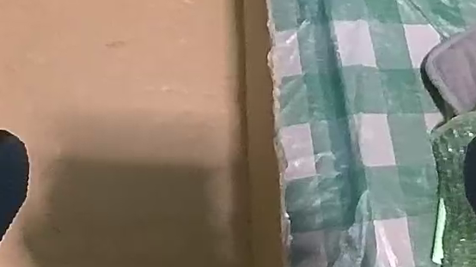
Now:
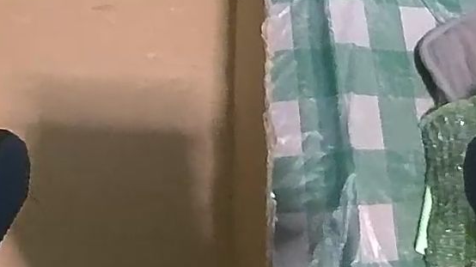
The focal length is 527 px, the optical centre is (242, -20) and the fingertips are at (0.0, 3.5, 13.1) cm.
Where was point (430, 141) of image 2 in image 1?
[441, 154]
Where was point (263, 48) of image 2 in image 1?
[270, 75]
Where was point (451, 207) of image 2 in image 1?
[465, 216]
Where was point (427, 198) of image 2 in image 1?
[441, 209]
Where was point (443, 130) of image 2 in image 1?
[453, 142]
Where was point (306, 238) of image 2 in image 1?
[324, 255]
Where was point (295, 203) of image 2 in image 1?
[311, 222]
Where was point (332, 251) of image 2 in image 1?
out of view
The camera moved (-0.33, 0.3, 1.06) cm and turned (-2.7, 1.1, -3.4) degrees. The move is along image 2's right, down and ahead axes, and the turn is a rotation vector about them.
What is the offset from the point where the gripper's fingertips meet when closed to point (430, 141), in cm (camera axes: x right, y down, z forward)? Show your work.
Same point in image 1: (441, 154)
Lens distortion: too large to triangulate
Depth ≈ 30.7 cm
Right of the camera ≈ 11.9 cm
Down from the camera ≈ 10.2 cm
Offset = (right, down, depth) - fingertips = (11.9, 10.2, 30.7) - (0.0, 3.5, 13.1) = (11.9, 6.7, 17.6) cm
Between the fingers? no
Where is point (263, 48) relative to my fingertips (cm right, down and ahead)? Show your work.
Same point in image 1: (270, 75)
Lens distortion: small
Corrected for the turn = (270, 75) rotated by (2.7, -1.1, 3.4) degrees = (255, 51)
Parallax in x = 255 - 263 = -8 px, too small to triangulate
Depth ≈ 21.8 cm
Right of the camera = (x - centre x) · depth / focal length = (263 - 242) · 21.8 / 527 = 0.9 cm
Down from the camera = (y - centre y) · depth / focal length = (48 - (-20)) · 21.8 / 527 = 2.8 cm
Offset = (right, down, depth) - fingertips = (0.9, 2.8, 21.8) - (0.0, 3.5, 13.1) = (0.9, -0.7, 8.7) cm
Between the fingers? no
